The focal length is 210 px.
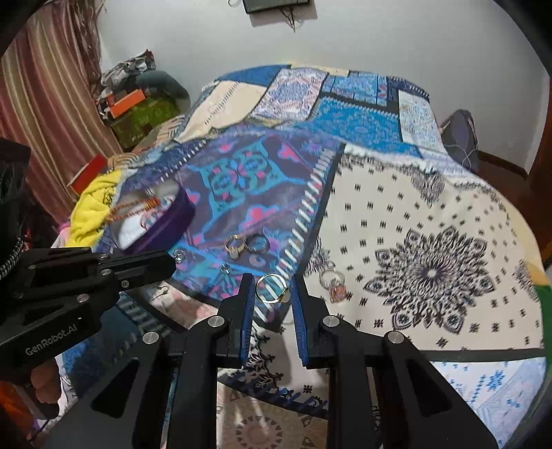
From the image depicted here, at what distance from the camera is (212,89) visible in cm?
56.9

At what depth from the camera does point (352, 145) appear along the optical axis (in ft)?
0.831

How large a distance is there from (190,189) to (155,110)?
1.574m

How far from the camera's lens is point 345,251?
17.8cm

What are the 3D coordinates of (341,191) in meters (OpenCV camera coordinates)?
(0.070, -0.037, 0.199)

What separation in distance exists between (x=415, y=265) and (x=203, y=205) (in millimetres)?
220

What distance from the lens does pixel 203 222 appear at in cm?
21.7

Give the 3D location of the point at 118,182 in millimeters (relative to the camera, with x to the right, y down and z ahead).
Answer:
(-357, -109, 407)

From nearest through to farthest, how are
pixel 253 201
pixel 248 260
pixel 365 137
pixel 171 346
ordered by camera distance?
pixel 171 346 → pixel 248 260 → pixel 253 201 → pixel 365 137

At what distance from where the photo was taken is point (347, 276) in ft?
0.532

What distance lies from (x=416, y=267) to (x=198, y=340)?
15.7 cm

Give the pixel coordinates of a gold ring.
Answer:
[272,288]

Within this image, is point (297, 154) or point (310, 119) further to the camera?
point (310, 119)

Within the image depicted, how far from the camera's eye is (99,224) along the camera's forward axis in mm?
408

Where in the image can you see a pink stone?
[333,285]

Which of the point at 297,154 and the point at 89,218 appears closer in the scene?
the point at 297,154

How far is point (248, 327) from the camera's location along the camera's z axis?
80 millimetres

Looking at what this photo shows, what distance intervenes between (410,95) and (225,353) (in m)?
0.723

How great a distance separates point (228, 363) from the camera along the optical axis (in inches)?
2.55
